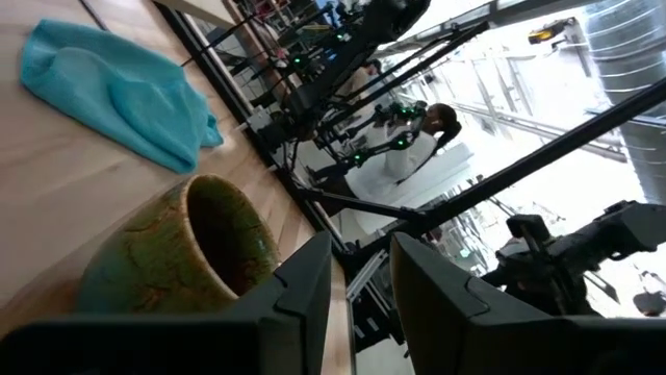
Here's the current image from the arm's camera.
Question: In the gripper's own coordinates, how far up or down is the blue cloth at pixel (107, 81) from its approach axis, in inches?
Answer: 1.7 in up.

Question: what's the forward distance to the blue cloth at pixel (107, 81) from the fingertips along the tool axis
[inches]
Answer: 10.7 in.

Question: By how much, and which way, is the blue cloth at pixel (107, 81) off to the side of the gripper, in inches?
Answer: 9.8 in to the left.

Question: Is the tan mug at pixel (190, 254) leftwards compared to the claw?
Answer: Yes.

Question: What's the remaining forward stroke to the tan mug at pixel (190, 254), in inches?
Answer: 2.1 in.

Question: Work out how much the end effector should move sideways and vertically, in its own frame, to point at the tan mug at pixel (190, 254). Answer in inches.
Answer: 3.3 in to the left, 1.4 in down.

